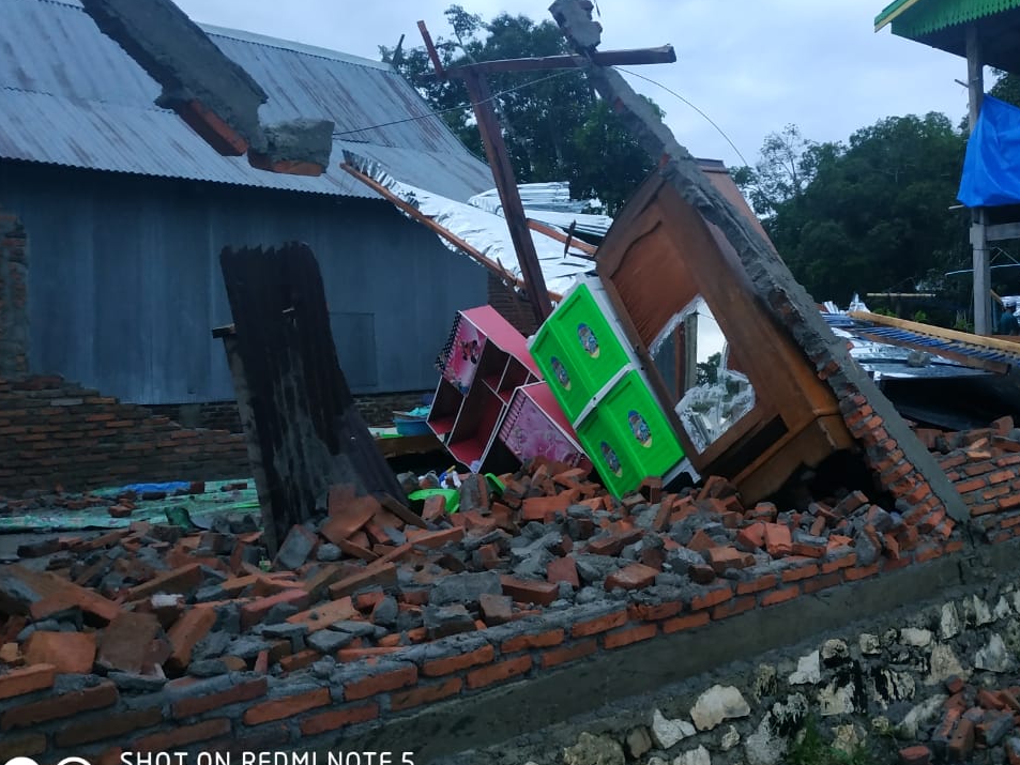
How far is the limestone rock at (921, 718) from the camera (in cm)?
459.0
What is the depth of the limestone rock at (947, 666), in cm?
487.1
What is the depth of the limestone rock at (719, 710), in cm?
382.0
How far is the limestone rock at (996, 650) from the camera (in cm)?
522.3
